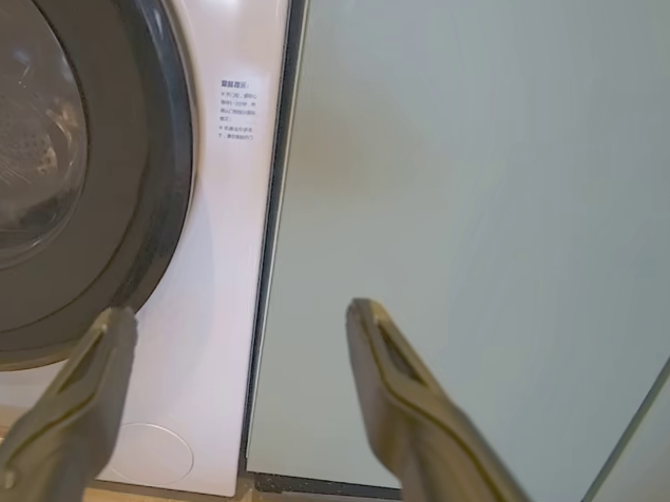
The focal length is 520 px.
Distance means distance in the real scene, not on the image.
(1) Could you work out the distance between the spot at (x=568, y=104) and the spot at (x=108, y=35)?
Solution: It's about 0.358 m.
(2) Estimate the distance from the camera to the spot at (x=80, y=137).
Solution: About 0.411 m from the camera.
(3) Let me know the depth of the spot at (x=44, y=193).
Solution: Close to 0.438 m.
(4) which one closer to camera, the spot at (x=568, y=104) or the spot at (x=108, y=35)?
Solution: That would be the spot at (x=108, y=35).
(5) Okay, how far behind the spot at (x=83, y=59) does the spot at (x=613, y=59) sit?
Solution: That's about 0.059 m.
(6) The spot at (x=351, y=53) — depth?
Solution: I'd estimate 0.403 m.
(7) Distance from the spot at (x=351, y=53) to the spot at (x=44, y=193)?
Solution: About 0.296 m.
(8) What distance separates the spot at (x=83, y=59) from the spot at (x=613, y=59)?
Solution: My estimate is 0.403 m.
